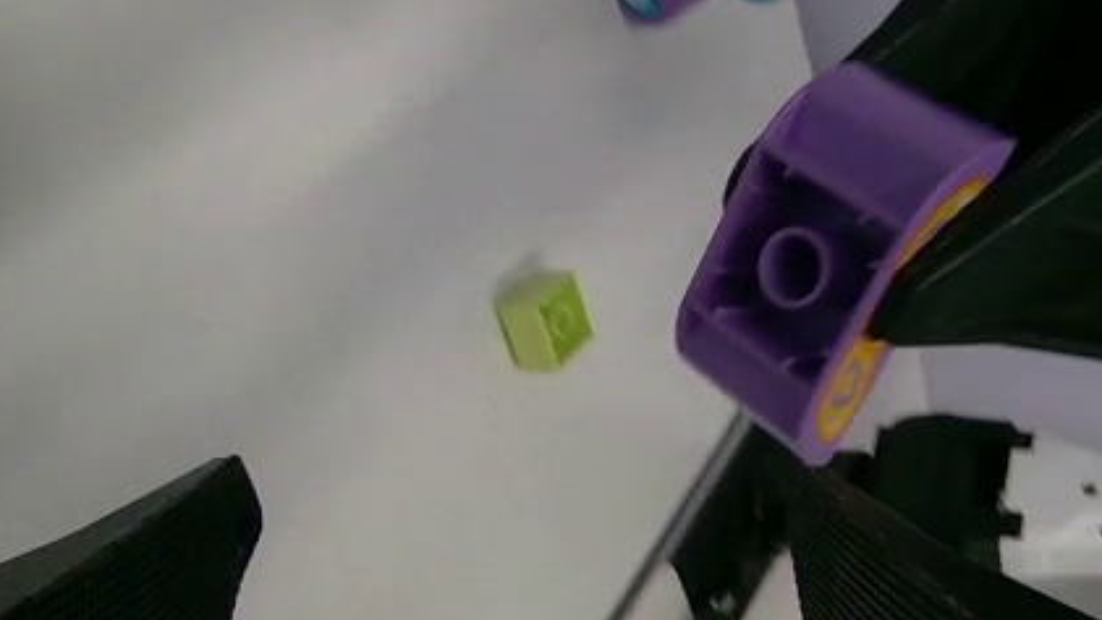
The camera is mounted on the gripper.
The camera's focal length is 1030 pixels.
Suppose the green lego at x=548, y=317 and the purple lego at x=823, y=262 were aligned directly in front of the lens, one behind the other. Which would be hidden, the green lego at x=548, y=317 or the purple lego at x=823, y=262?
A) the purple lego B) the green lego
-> B
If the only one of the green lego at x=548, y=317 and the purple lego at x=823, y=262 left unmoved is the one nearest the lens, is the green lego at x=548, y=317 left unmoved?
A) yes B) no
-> B
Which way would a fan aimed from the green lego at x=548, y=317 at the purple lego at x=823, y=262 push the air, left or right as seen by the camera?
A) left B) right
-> B
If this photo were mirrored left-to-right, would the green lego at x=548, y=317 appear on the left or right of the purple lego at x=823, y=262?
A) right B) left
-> A
